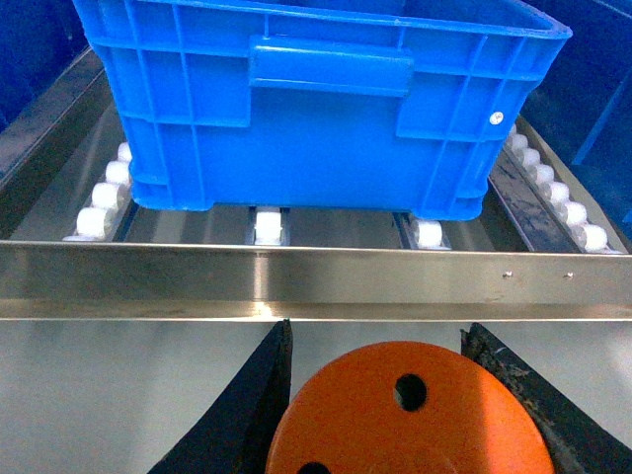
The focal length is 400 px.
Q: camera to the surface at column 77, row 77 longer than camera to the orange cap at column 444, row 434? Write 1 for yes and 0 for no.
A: 1
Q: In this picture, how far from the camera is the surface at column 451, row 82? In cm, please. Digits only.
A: 26.3
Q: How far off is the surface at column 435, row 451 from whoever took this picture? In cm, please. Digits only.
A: 6.2
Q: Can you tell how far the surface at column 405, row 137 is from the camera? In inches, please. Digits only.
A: 11.3
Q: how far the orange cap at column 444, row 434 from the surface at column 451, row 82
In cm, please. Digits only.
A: 25.4
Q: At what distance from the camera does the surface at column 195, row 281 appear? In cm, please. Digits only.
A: 32.2
